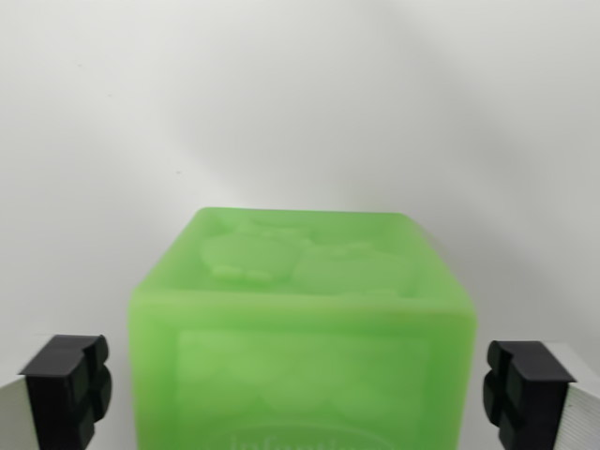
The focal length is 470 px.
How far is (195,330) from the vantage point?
0.244 ft

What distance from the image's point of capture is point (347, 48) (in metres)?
0.109

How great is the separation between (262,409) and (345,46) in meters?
0.079

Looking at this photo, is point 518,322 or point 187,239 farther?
point 518,322

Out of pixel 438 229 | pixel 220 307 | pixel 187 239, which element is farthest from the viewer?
pixel 438 229

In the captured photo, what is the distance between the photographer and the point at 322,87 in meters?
0.111

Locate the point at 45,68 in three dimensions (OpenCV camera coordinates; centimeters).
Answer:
(-6.0, -3.6, 11.0)

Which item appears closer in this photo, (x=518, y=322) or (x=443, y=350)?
(x=443, y=350)

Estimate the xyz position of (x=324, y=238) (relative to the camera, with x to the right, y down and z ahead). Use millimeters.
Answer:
(4, 3, 102)

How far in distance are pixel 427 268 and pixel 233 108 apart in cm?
5.9

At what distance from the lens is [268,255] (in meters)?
0.093

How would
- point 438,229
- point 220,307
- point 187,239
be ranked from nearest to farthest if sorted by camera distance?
point 220,307, point 187,239, point 438,229

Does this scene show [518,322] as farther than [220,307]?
Yes

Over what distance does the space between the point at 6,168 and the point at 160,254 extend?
0.042 m

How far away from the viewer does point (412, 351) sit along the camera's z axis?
0.246 ft

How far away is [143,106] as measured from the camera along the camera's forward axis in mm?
112

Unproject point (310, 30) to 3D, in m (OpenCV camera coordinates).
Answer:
(0.001, -0.044, 0.108)

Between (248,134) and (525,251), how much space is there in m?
0.076

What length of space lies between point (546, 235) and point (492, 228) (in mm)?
14

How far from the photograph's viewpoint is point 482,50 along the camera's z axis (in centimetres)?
10.9

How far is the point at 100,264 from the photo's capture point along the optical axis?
0.123 meters

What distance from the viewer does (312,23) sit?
4.22 inches

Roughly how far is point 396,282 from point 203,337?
0.034 metres
